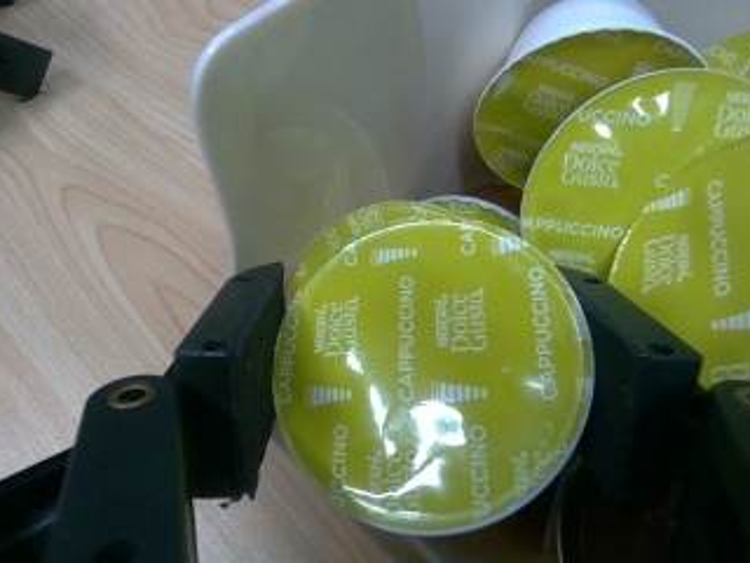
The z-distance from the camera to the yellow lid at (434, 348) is 8.1cm.
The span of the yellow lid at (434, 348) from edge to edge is 5.0cm.
